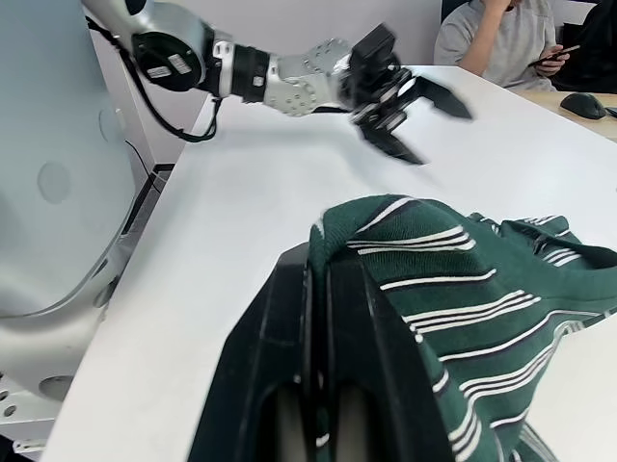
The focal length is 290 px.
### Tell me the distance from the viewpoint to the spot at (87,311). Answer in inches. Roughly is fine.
Around 9 in.

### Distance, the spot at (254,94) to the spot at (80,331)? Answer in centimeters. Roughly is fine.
That's roughly 32 cm.

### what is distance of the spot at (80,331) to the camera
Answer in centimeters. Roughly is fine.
It's roughly 22 cm from the lens.

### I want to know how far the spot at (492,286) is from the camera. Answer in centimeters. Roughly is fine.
11 cm or so.

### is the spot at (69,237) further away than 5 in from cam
yes

